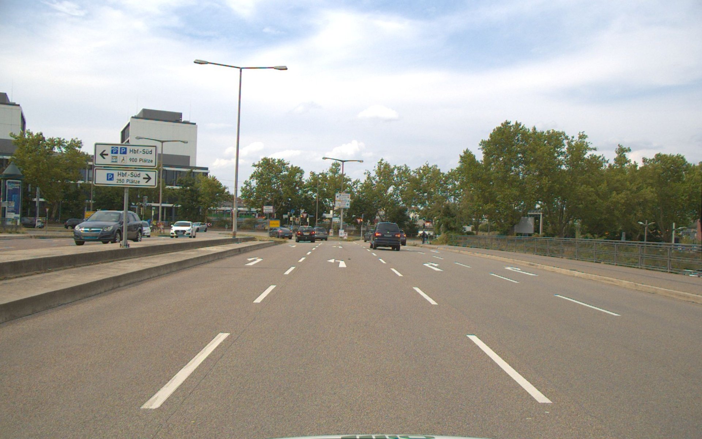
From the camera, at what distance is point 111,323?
27.4 feet

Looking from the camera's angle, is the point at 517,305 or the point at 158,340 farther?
the point at 517,305

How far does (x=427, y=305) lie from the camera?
35.6 feet

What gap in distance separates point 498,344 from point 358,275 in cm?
906

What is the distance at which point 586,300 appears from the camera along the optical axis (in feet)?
42.5

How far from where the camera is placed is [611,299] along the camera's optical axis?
13422mm

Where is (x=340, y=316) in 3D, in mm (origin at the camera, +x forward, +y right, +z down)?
(9253, -260, 1505)

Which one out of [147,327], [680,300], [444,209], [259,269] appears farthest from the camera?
[444,209]

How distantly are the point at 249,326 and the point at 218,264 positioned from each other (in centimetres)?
1176

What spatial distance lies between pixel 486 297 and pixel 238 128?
26.6 meters

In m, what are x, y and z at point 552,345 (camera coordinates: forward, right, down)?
(7.67, 2.54, 1.60)

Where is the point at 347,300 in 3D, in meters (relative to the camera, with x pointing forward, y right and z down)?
(11.21, -0.18, 1.53)

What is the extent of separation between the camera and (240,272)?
54.8 feet

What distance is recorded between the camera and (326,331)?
8082 millimetres

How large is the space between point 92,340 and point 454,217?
6022 centimetres

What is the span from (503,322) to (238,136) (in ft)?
95.9

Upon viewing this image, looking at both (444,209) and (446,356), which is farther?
(444,209)

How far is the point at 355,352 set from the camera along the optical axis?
22.5 ft

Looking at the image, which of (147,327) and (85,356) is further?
(147,327)

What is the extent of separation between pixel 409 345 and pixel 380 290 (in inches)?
219

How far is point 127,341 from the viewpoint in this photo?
23.8 feet

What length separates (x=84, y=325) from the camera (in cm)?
808

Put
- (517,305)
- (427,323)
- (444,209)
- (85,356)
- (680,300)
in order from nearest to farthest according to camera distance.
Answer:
(85,356) → (427,323) → (517,305) → (680,300) → (444,209)
